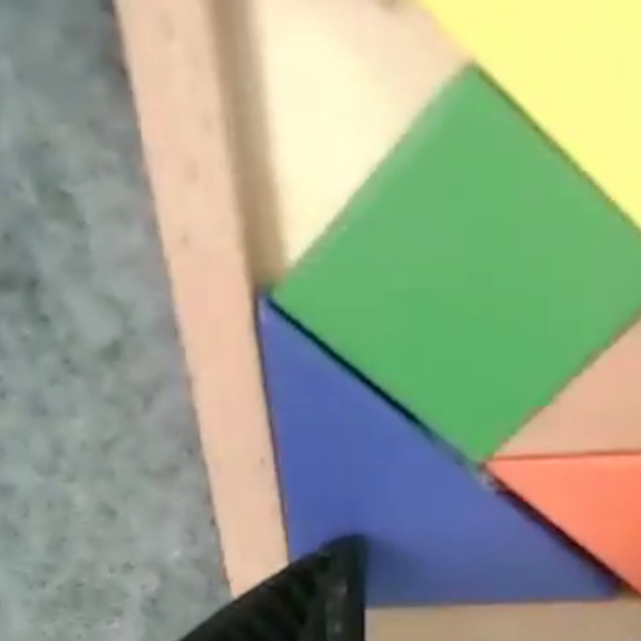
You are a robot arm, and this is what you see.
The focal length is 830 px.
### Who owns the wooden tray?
Can't tell from the photo.

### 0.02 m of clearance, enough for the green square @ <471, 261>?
No.

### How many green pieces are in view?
One green piece.

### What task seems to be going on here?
A gripper seems to be working on a puzzle of colored shapes in a wooden frame.

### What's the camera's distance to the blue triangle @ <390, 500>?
In this image, the depth of the blue triangle @ <390, 500> is roughly 0.118 m.

